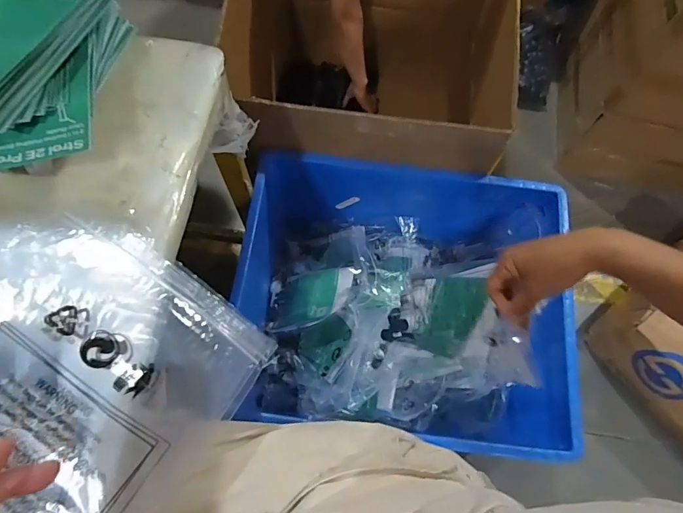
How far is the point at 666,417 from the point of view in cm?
101.0

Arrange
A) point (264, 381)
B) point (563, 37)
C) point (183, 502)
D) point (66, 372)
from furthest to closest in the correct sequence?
point (563, 37)
point (264, 381)
point (183, 502)
point (66, 372)

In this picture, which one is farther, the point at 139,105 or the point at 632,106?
the point at 632,106

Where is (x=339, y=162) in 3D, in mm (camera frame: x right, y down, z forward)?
(-3, -191, 884)

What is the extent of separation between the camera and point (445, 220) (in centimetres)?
101.5

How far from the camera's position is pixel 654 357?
36.83 inches

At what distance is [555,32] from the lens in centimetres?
135.8

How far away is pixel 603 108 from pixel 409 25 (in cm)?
52.6

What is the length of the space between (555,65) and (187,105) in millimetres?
1284

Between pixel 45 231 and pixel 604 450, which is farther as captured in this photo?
pixel 604 450

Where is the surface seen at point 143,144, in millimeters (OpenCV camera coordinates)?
(-208, -117, 455)

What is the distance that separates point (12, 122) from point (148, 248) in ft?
0.499

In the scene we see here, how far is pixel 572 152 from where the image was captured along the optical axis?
1.241 m

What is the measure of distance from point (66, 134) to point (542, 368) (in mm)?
783

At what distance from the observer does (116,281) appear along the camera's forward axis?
379mm

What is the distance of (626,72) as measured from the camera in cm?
99.8

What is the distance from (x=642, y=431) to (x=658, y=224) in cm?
58.5

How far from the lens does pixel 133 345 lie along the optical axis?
0.372 metres

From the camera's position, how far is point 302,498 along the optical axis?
0.411 metres

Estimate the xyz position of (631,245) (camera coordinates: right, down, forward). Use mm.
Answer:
(249, -9, 372)

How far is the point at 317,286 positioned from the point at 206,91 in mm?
554

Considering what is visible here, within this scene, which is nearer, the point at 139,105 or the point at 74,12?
the point at 74,12

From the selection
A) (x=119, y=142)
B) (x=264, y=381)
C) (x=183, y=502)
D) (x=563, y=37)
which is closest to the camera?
(x=183, y=502)
